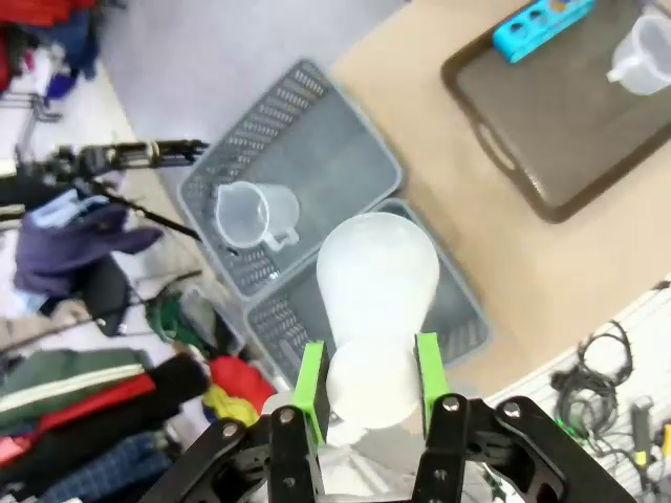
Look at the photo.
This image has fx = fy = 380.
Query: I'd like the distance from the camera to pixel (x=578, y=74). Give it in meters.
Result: Maybe 0.437 m.
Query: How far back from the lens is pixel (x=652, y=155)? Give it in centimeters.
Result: That's 41.9 cm.
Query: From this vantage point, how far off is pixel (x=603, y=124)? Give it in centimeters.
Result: The camera is 43.9 cm from pixel (x=603, y=124).
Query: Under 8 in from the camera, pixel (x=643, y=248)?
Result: No.
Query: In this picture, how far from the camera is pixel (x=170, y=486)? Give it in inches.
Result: Its depth is about 3.1 in.
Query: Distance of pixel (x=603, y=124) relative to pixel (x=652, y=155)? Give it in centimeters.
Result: Looks like 9.8 cm.
